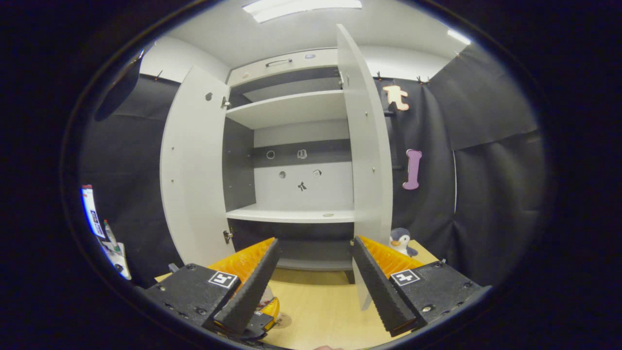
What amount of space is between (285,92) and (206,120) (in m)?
0.410

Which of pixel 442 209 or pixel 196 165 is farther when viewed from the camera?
pixel 442 209

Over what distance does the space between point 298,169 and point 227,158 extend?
0.347m

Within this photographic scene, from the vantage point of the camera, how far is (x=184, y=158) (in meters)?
0.342

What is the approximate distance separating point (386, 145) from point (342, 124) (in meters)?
0.578

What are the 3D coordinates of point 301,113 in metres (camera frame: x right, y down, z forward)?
(-0.046, -0.314, 0.608)

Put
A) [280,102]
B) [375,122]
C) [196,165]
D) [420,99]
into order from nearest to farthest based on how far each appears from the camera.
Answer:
[375,122], [196,165], [280,102], [420,99]

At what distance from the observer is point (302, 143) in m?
0.750

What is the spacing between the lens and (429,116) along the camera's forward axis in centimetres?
77.8

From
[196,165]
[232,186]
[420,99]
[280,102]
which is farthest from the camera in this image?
[420,99]

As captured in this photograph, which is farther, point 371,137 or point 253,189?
point 253,189

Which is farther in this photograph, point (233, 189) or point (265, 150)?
point (265, 150)

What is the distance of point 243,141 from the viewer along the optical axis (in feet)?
2.245

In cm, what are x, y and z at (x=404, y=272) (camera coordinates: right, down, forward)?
(5.7, 6.6, 6.7)

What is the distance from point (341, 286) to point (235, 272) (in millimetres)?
554

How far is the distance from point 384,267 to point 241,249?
27.92 inches

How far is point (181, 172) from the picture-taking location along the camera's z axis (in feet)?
1.077

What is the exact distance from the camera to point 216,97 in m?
0.440

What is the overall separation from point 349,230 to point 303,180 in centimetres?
37.5

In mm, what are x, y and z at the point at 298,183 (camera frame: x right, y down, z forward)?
(-66, 29, 771)

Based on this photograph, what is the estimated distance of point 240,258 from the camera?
0.099 meters

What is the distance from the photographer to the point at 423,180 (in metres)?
0.856

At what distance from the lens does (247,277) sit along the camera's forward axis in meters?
0.076
